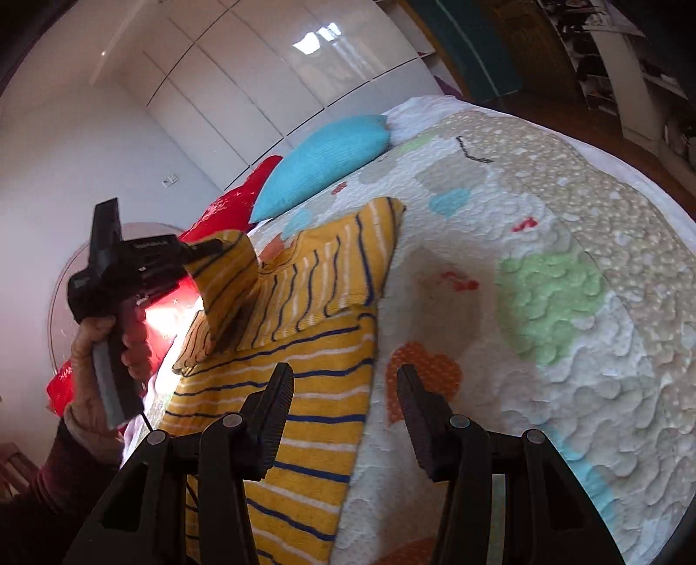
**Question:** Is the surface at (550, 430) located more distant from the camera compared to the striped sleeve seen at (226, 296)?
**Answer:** No.

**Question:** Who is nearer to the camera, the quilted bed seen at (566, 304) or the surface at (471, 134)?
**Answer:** The quilted bed seen at (566, 304).

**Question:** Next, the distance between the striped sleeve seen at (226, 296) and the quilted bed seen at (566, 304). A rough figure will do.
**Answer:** 337 mm.

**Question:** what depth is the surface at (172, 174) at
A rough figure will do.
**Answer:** 1798 mm.

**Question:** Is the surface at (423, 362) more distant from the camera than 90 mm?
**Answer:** Yes.

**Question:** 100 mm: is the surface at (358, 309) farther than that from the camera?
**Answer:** Yes.

